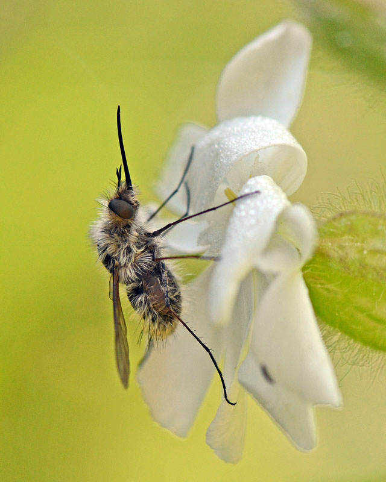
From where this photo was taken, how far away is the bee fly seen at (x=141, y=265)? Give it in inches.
Maybe 2.2 in.
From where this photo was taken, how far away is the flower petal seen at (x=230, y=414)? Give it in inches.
Maybe 2.0 in.
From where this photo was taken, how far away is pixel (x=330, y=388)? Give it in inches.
Maybe 1.7 in.
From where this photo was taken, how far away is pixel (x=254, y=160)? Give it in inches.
Maybe 2.0 in.
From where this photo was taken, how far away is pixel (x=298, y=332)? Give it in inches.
Maybe 1.7 in.
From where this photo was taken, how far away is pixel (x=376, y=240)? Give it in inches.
Maybe 1.8 in.
